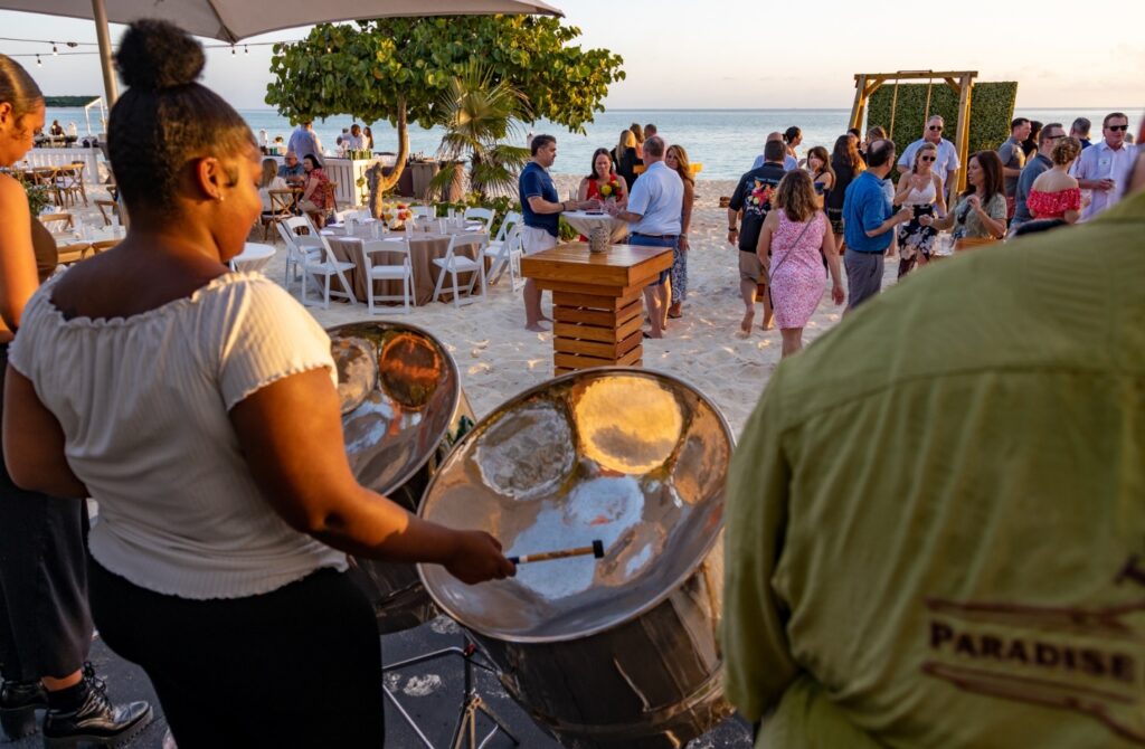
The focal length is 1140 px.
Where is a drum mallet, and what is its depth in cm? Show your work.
Pixel: (564, 553)
Edge pixels: (510, 560), (604, 548)
Apparent size = sqrt((604 - 510)^2 + (560 - 548)^2) = 95 px
Actual size ≈ 16.9 cm
Depth = focal length * actual size / apparent size = 1140 * 16.9 / 95 = 202.8 cm
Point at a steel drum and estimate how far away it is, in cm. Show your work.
Pixel: (395, 438)
Edge pixels: (395, 324), (399, 628)
Apparent size = sqrt((399 - 395)^2 + (628 - 324)^2) = 304 px
Actual size ≈ 62.2 cm
Depth = focal length * actual size / apparent size = 1140 * 62.2 / 304 = 233.2 cm
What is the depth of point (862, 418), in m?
1.402
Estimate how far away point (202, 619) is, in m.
1.796
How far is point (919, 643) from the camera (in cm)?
140.8
